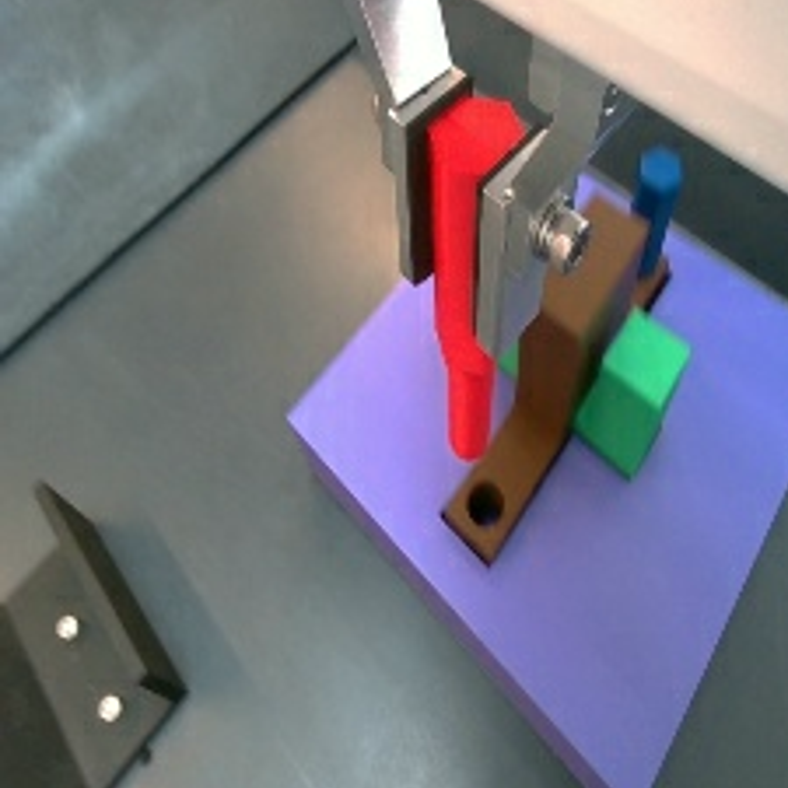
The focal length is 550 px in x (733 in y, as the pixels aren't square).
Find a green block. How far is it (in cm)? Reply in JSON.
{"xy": [621, 415], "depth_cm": 26.3}
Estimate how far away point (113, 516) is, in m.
0.36
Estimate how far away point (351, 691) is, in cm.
30.8
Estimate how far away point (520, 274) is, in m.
0.12
